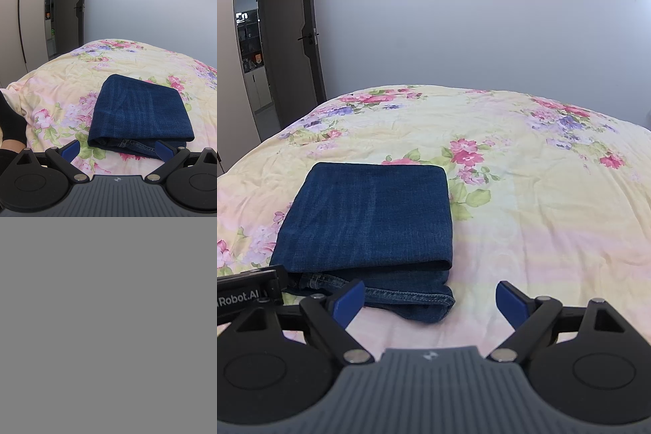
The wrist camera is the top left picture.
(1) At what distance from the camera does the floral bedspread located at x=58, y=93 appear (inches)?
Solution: 14.2
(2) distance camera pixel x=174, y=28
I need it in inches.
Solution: 57.1
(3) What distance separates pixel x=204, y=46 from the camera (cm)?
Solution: 139.9
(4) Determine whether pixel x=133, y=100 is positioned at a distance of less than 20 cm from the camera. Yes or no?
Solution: no
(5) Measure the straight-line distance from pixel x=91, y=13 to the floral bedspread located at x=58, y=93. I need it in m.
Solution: 2.149
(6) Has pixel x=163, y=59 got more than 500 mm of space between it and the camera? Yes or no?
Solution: yes
